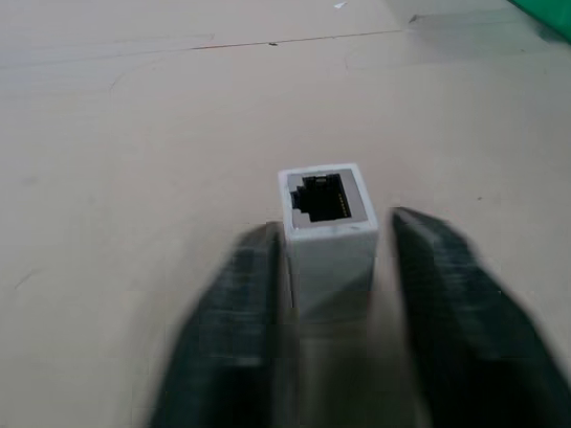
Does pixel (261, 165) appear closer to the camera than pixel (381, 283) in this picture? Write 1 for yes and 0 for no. 0
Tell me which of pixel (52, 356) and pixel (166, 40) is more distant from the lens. Pixel (166, 40) is deeper.
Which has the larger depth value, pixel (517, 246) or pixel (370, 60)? I'd go with pixel (370, 60).
